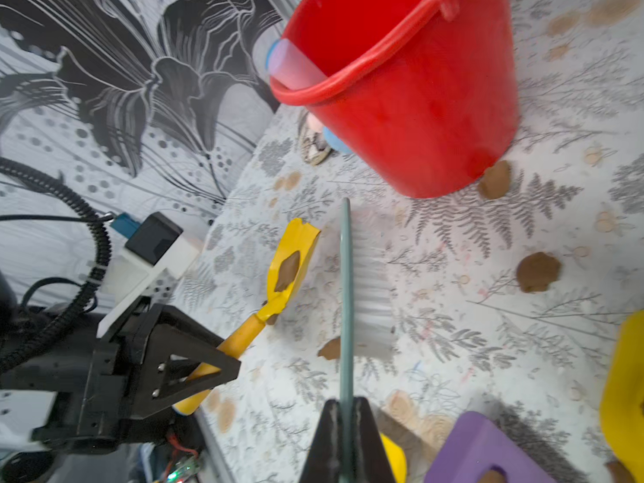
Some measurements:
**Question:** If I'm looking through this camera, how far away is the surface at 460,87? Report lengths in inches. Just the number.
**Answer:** 8.1

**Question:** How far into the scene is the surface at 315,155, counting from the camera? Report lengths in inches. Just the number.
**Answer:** 18.5

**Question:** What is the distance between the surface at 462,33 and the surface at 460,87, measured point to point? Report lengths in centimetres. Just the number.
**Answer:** 3.4

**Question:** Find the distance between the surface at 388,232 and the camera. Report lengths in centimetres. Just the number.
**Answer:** 34.2

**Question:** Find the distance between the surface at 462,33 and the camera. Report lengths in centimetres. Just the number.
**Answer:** 17.9

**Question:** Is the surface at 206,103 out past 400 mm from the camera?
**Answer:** yes

